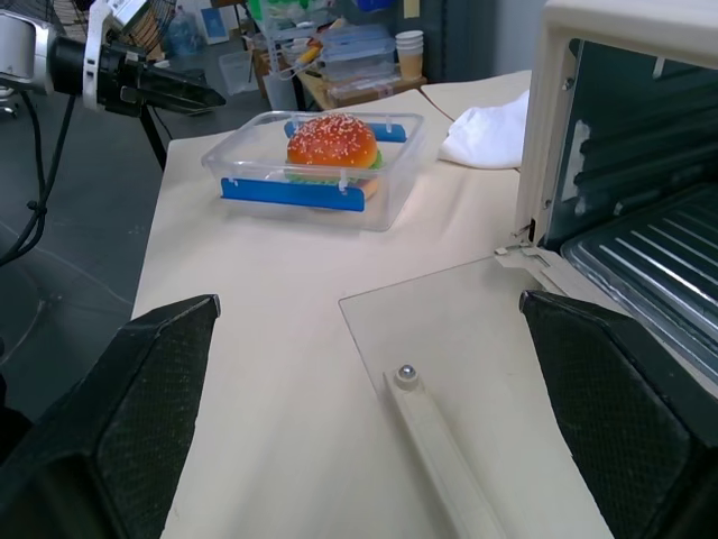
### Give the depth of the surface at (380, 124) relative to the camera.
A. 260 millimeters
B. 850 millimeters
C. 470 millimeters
C

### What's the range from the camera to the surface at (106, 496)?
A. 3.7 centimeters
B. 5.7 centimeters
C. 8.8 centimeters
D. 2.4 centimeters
B

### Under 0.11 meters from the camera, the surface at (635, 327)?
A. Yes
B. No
A

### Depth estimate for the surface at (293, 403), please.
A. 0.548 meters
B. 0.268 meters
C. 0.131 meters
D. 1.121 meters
B

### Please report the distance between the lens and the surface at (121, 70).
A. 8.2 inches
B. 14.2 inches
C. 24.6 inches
B

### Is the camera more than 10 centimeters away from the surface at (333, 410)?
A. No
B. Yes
B

